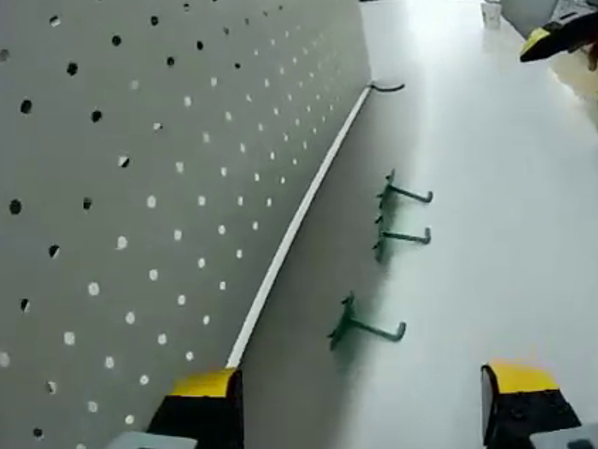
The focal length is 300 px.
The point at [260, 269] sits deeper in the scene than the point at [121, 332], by 10.9 cm.
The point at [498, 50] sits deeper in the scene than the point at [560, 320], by 33.8 cm.
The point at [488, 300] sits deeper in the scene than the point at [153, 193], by 3.3 cm.
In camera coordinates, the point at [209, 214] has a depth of 17.8 cm.
